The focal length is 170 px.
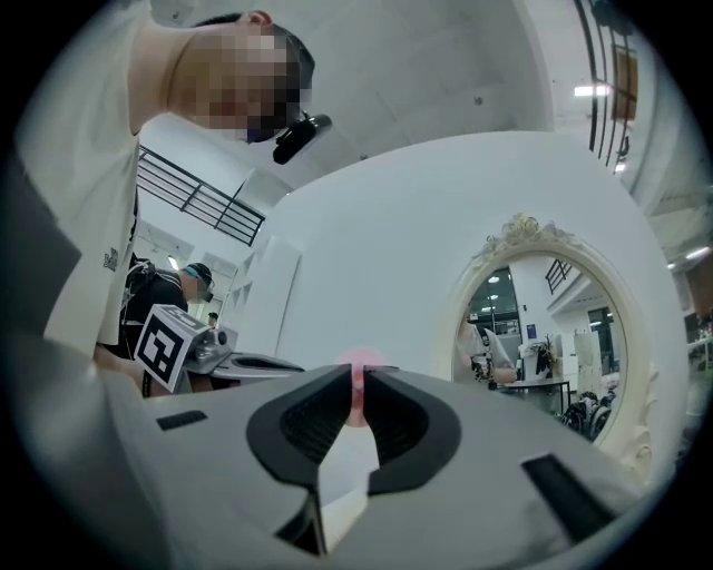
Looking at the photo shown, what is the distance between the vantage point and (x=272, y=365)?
19.4 centimetres

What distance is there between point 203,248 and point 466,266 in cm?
378.3

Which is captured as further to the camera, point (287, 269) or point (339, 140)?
point (339, 140)

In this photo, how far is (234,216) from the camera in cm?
306.7

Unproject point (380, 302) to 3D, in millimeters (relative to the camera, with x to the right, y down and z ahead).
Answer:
(86, 75, 611)

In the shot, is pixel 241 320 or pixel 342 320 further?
pixel 241 320

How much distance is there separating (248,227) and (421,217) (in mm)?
3786

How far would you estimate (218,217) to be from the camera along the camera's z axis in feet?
9.221

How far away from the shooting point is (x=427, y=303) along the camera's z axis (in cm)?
49.3

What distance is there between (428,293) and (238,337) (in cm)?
96.7

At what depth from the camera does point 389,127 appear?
3.047m

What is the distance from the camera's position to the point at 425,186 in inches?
26.30

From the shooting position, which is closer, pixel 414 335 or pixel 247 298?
pixel 414 335

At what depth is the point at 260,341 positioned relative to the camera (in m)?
0.891

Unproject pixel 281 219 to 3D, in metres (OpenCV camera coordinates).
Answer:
(-1.068, -0.875, 2.181)

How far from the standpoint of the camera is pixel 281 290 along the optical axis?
3.448 feet

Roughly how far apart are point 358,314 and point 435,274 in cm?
32.4
